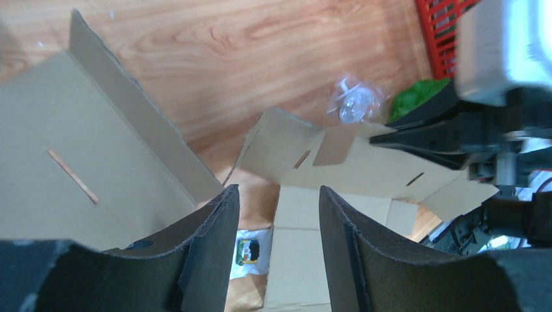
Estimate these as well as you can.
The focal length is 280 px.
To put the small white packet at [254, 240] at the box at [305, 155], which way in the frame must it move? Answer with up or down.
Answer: up
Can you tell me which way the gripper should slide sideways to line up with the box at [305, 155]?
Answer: right
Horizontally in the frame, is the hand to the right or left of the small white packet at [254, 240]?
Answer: right
